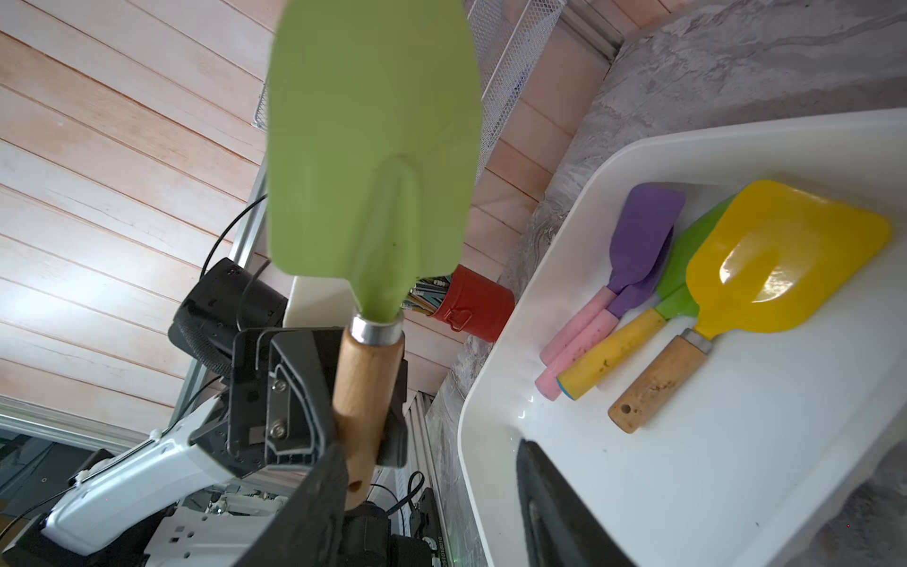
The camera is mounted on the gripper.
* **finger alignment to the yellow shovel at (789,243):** 20.7 centimetres to the right and 2.3 centimetres up
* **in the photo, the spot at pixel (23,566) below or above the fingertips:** below
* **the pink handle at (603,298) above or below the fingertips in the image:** above
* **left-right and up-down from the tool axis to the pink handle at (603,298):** 16.5 centimetres to the right and 6.9 centimetres down
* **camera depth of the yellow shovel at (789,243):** 18.6 centimetres
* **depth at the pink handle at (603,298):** 31.6 centimetres
